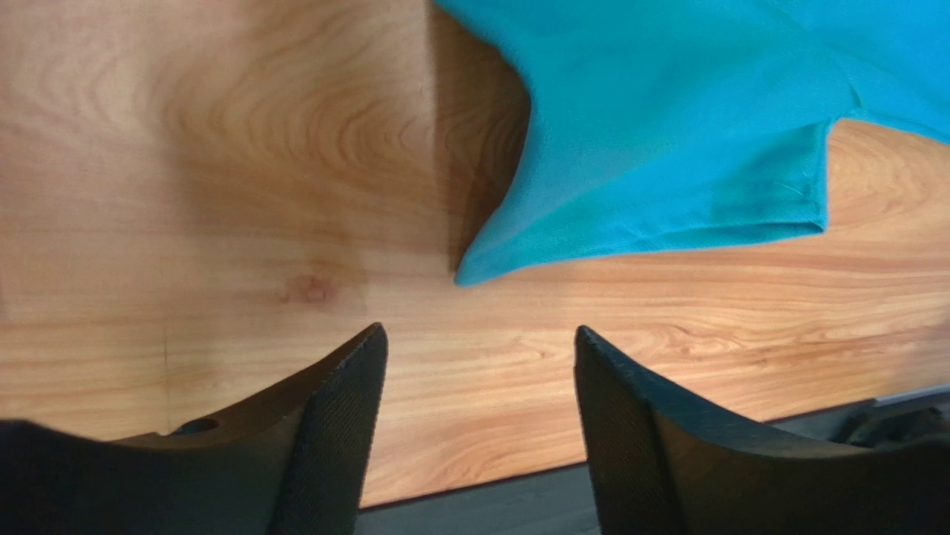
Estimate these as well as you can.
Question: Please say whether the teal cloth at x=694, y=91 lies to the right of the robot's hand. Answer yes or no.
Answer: Yes.

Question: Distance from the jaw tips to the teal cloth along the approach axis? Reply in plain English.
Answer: The approach-axis offset between the TCP and the teal cloth is 5.0 cm.

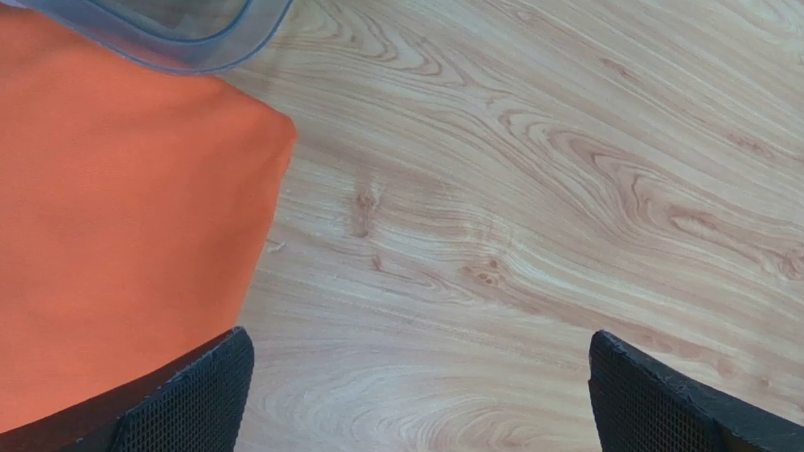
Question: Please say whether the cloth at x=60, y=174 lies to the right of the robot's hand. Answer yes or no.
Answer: No.

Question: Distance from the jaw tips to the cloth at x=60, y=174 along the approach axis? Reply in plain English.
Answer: The approach-axis offset between the TCP and the cloth at x=60, y=174 is 9.3 cm.

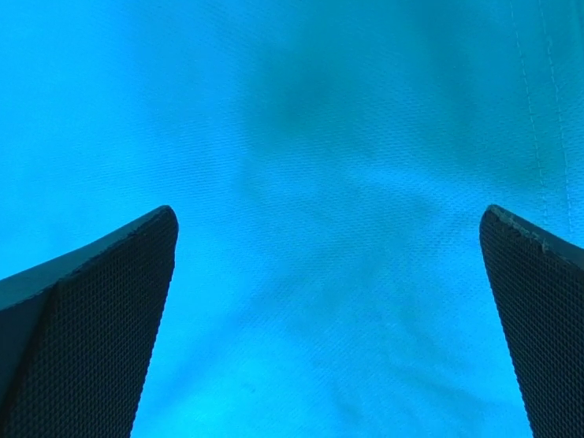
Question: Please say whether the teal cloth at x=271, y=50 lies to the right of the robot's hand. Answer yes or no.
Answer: No.

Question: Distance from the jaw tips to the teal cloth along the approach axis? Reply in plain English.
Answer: The approach-axis offset between the TCP and the teal cloth is 5.2 cm.

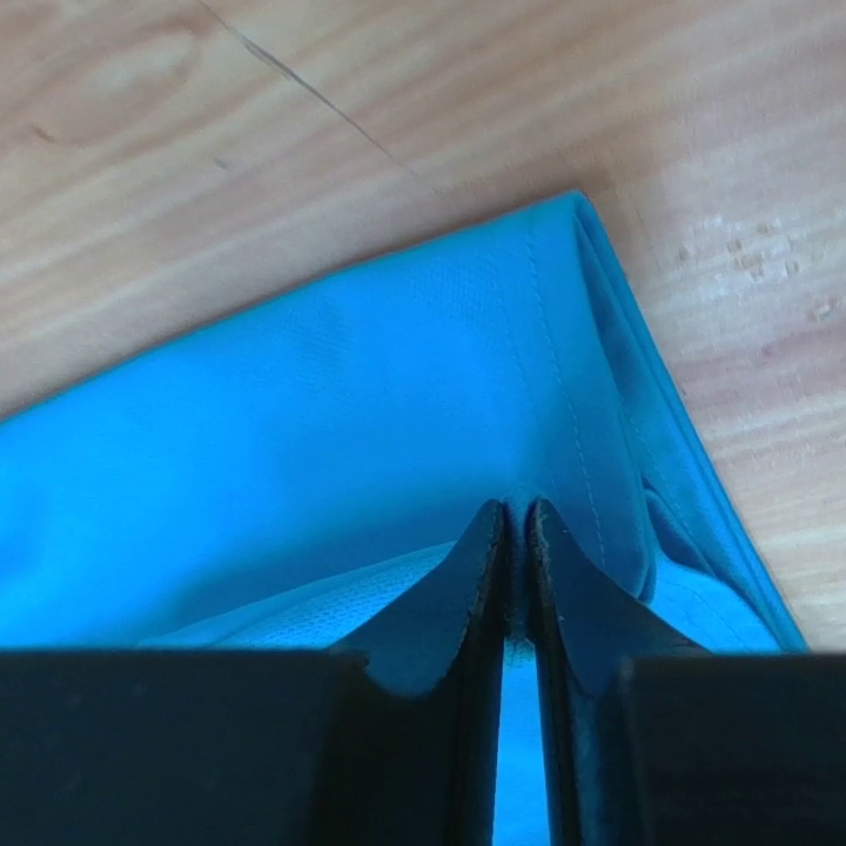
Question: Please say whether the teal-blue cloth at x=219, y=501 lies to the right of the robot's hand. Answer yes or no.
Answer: No.

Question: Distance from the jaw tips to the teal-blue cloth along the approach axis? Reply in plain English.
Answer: The approach-axis offset between the TCP and the teal-blue cloth is 2.6 cm.

